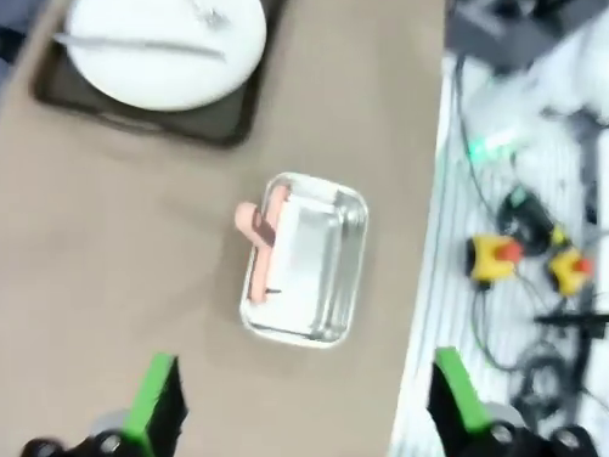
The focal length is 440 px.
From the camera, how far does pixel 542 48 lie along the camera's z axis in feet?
6.688

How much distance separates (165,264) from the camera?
0.493m

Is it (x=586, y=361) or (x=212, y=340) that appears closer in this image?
(x=212, y=340)

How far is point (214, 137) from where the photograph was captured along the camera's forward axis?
1.744ft

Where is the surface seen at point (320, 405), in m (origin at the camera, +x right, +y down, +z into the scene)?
(0.020, 0.221, 0.523)

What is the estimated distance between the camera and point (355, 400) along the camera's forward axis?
53.8cm

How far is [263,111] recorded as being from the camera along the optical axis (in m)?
0.560

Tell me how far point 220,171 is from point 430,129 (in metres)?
0.324

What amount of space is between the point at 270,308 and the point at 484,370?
498mm

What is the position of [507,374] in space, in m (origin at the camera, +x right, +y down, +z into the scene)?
(0.410, 0.293, 0.792)

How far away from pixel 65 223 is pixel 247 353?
0.265 metres

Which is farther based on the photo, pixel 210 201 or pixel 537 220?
pixel 537 220

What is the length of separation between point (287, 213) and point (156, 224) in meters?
0.155

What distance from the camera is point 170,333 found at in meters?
0.482

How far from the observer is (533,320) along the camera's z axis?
2.728ft

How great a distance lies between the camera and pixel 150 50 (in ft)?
1.661

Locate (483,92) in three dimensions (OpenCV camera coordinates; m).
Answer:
(0.368, -0.280, 0.831)

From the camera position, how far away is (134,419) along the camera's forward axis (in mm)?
99

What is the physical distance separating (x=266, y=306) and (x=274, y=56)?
0.337 metres

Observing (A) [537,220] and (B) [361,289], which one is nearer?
(B) [361,289]

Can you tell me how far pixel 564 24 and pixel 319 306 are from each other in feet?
8.168
